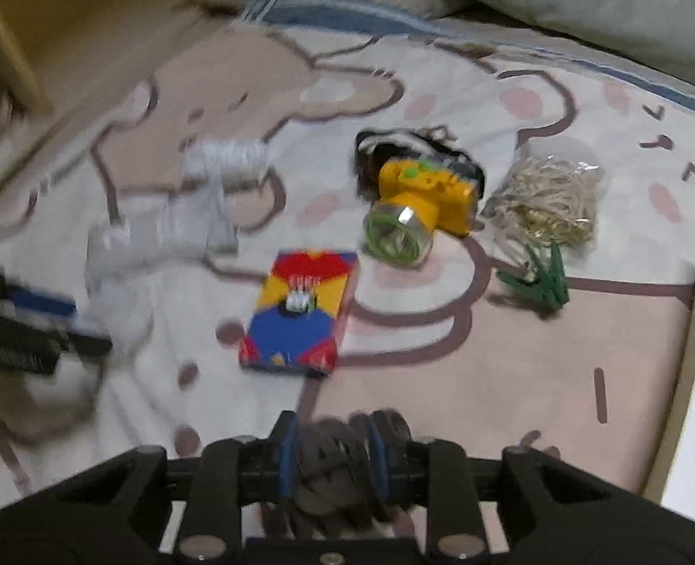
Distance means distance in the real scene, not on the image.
What's the length of the vector from the spot at pixel <348, 280> to the spot at pixel <442, 287>?
I'd say 6.4cm.

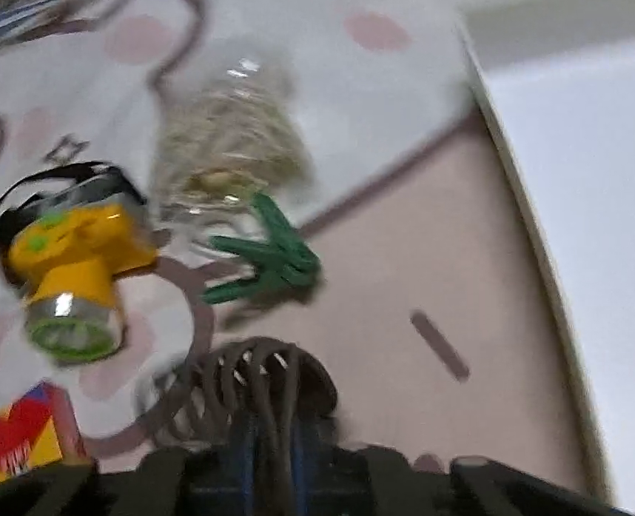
What's the length of the vector from the spot at pixel <474, 375> to the spot at pixel <573, 250>?
I'd say 7.2cm.

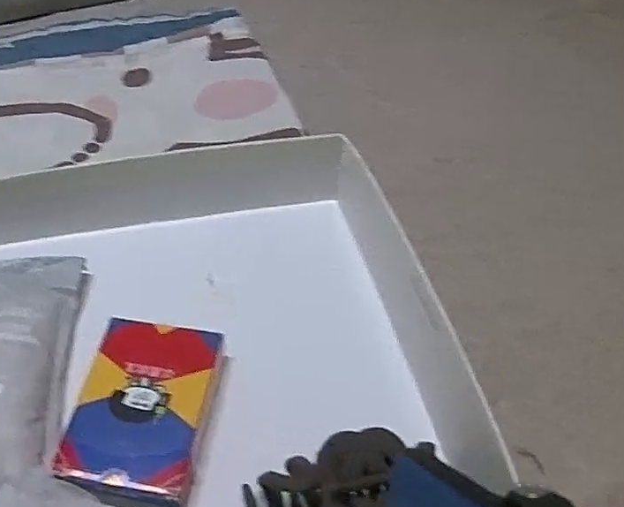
What's the length of the vector from the spot at pixel <380, 277> to the spot at pixel <523, 474>?
I'd say 13.5cm.

